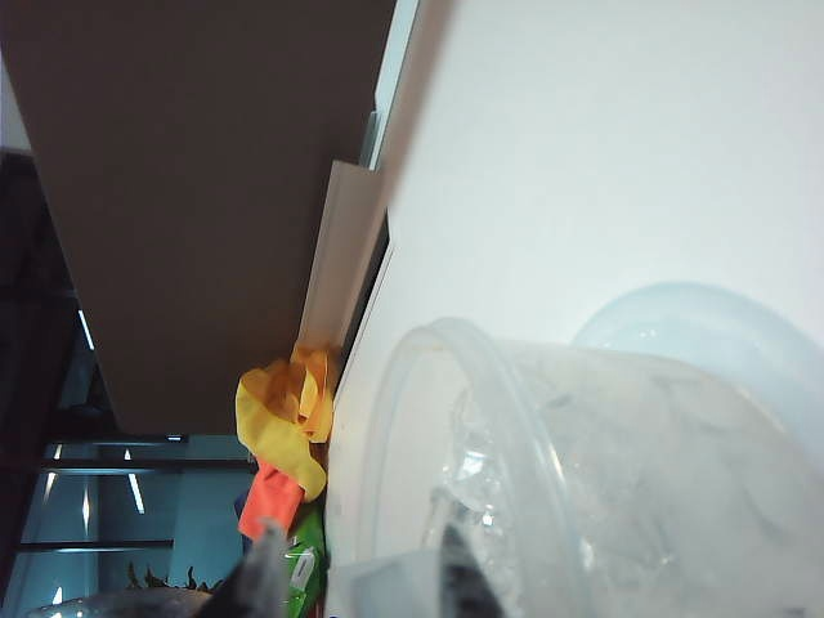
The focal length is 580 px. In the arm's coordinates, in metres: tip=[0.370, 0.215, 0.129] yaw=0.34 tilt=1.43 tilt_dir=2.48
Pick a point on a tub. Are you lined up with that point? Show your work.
Tub: pixel (541, 451)
Going straight down, the gripper lands at: (648, 547)
Gap right in the picture ≈ 0.011 m, after correcting for the viewing angle (in raw pixels, the point is left of the landing spot)
Gap up in the picture ≈ 0.013 m
Picture right, in the arm's axes = (cos(yaw), sin(yaw)) = (cos(0.34), sin(0.34)) = (0.943, 0.333)
Picture up, in the arm's axes = (-sin(yaw), cos(yaw)) = (-0.333, 0.943)
Move = gap right × picture right + gap up × picture up = 0.011 × (0.943, 0.333) + 0.013 × (-0.333, 0.943) = (0.006, 0.016) m
Target = tip + move = (0.370, 0.215) + (0.006, 0.016) = (0.376, 0.231) m
Distance to move = √(0.006² + 0.016²) = 0.017 m
Lined up (within 0.02 m)? 0.017 < 0.02, so yes
